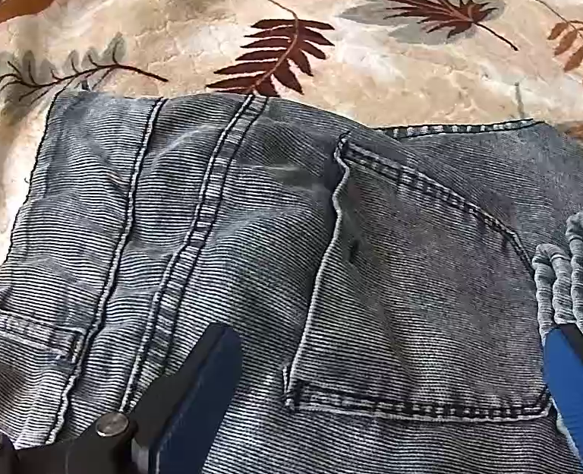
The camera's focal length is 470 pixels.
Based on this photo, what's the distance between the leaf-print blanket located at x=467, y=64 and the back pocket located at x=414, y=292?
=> 20.6 centimetres.
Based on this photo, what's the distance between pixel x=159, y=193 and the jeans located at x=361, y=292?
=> 8.8 centimetres.
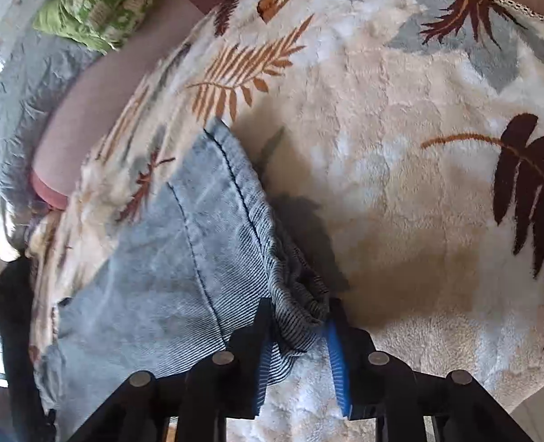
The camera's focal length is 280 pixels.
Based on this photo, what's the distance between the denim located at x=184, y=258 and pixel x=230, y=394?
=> 12.0 centimetres.
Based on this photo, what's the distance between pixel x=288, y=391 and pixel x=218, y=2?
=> 67.8 centimetres.
